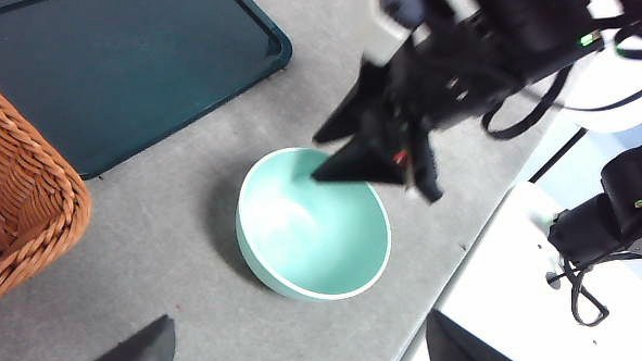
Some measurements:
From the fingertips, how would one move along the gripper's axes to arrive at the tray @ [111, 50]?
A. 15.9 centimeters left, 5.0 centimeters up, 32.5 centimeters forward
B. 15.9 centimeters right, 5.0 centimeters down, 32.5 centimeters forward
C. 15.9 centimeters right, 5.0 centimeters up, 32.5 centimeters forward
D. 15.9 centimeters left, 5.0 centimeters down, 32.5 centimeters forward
A
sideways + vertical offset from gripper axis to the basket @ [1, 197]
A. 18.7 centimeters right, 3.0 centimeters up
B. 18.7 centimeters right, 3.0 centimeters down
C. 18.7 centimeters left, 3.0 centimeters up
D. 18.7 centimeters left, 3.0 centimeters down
D
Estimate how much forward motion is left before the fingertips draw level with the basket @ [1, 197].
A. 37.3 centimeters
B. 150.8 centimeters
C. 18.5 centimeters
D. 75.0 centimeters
C
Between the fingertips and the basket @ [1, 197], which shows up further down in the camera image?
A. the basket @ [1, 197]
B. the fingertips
B
